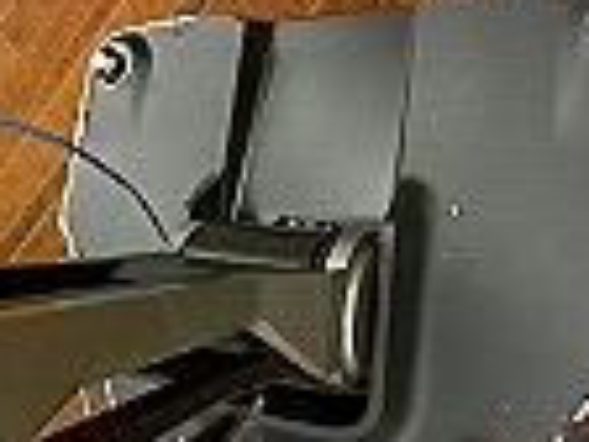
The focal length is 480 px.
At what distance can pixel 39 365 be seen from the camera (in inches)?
6.26

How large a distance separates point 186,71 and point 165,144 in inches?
3.45

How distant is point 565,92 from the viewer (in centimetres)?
37.6

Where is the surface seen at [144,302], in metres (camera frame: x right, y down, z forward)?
(-0.058, 0.032, 0.192)

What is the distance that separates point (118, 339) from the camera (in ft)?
0.60

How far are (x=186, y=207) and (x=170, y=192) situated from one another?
3.3 centimetres

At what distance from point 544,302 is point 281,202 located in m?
0.27

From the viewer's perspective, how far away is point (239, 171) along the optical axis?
0.53 meters

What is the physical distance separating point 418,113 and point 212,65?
0.24 m

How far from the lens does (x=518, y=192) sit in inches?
15.02

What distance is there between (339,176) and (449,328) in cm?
18.9

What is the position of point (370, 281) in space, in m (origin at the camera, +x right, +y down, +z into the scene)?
(0.059, 0.047, 0.362)

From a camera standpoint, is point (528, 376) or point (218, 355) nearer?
point (218, 355)

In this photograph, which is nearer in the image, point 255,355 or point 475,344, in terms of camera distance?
point 255,355

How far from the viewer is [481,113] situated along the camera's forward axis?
0.40 m

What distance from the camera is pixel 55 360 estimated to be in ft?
0.54

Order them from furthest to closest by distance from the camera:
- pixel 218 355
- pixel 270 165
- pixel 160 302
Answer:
pixel 270 165 > pixel 218 355 > pixel 160 302

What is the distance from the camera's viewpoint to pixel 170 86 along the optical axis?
1.836ft

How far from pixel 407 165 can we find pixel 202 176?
223 mm

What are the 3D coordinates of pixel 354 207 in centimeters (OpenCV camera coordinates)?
(6.1, -1.3, 47.2)

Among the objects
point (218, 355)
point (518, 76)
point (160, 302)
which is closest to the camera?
point (160, 302)

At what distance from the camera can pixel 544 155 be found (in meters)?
0.38

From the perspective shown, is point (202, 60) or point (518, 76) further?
point (202, 60)
